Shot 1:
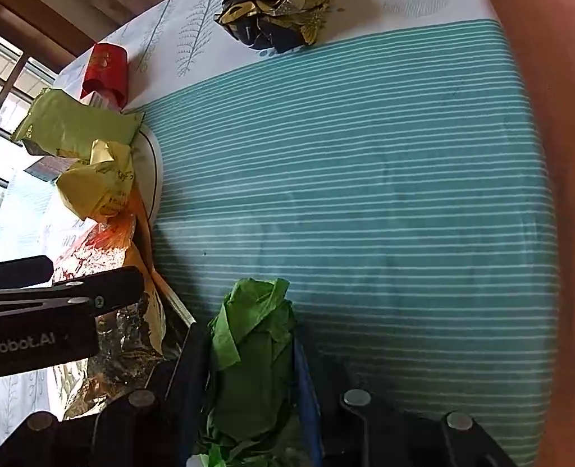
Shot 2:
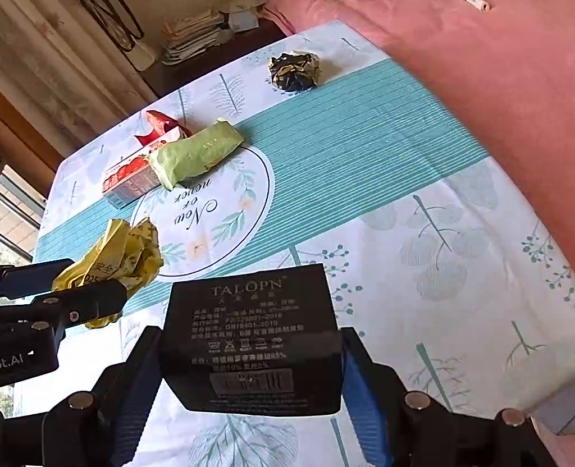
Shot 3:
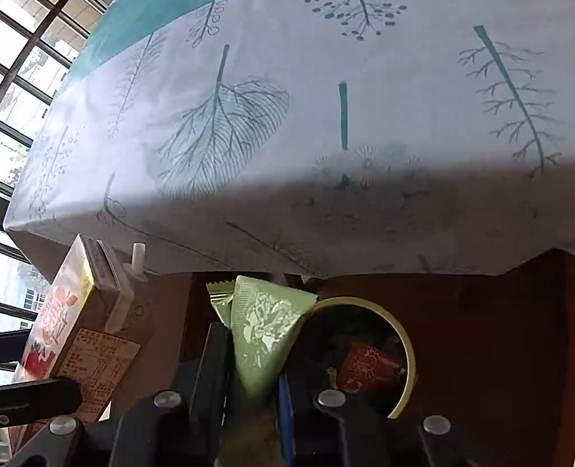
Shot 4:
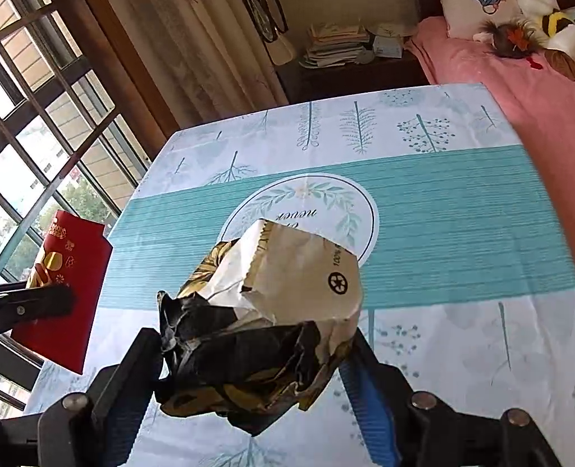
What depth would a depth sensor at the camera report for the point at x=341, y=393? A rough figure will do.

27 centimetres

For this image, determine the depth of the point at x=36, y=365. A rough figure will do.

58 centimetres

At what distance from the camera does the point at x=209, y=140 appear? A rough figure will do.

64 centimetres

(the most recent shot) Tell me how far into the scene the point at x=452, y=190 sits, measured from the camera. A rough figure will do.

38 centimetres

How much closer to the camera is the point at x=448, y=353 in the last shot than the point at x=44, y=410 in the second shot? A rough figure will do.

4 centimetres

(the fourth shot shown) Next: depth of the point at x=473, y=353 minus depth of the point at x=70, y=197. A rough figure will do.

-47 centimetres

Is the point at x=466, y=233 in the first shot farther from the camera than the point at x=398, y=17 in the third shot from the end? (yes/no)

no

